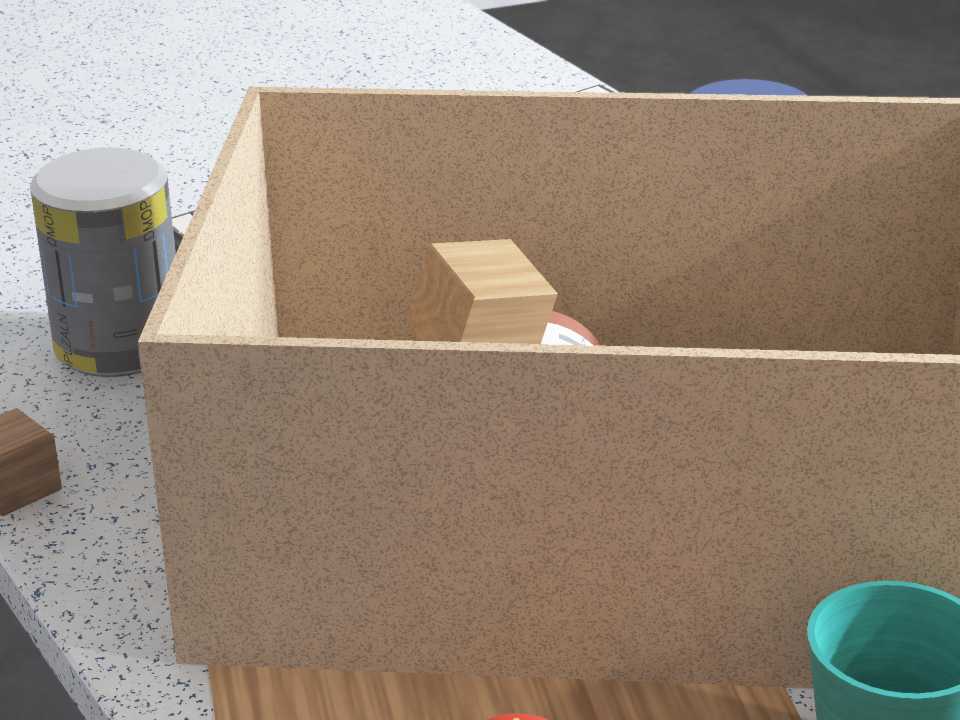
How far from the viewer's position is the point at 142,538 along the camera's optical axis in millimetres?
1019

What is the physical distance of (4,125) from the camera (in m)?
1.44

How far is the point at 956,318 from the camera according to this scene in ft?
3.59

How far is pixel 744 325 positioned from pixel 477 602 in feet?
0.93

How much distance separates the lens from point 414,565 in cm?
89.5

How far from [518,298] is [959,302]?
10.72 inches

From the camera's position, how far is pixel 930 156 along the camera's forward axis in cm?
105.1

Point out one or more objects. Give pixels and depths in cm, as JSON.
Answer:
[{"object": "block", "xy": [480, 295], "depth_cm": 93.8}]

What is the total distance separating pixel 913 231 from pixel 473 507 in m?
0.33

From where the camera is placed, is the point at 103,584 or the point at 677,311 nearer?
the point at 103,584

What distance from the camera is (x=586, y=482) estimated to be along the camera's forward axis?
0.86 m

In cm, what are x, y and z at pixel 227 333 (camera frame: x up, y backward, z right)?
(1.3, -99.7, -12.2)

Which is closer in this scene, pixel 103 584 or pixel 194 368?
pixel 194 368

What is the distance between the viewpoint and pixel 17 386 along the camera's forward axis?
3.752 ft

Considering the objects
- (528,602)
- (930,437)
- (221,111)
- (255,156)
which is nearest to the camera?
(930,437)

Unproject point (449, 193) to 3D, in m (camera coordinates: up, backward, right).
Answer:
(0.088, -1.083, -0.016)

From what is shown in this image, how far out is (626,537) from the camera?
0.88 m

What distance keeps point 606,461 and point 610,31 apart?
2494 millimetres
